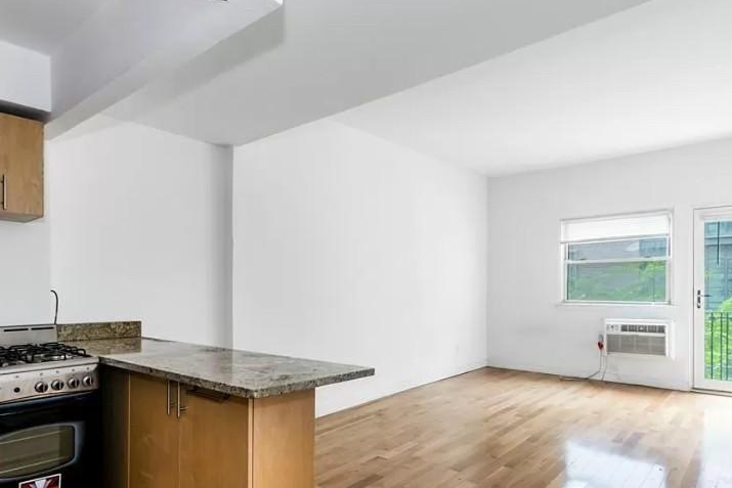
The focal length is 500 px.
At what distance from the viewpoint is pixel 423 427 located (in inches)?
165

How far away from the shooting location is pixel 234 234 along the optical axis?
3.89 meters

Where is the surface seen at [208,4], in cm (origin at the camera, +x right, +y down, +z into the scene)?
(-56, -84, 181)

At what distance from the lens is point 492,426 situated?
4.25m

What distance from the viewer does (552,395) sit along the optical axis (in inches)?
215

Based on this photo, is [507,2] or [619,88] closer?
[507,2]

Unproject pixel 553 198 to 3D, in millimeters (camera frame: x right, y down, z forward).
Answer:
(2516, -585, 6874)

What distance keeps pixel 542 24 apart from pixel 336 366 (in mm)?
1681

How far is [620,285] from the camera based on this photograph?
6.38 m

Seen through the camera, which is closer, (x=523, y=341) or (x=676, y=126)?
(x=676, y=126)

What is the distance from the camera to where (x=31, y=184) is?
2.51 metres

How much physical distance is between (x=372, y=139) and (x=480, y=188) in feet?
8.23

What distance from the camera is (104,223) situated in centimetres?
315

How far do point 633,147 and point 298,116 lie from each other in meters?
4.50

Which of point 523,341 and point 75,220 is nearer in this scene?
point 75,220

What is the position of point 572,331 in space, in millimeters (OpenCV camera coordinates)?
(2700, 1171, 6552)

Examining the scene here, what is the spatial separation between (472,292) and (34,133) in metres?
5.63

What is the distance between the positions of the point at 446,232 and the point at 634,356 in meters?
2.70

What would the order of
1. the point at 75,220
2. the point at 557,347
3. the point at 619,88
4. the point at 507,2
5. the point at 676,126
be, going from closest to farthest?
the point at 507,2, the point at 75,220, the point at 619,88, the point at 676,126, the point at 557,347

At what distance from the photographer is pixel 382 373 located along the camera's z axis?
524 cm

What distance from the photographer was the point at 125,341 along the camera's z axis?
3.01 m

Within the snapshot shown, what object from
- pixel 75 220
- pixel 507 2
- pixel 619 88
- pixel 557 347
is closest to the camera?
pixel 507 2

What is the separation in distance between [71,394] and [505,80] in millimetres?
3570
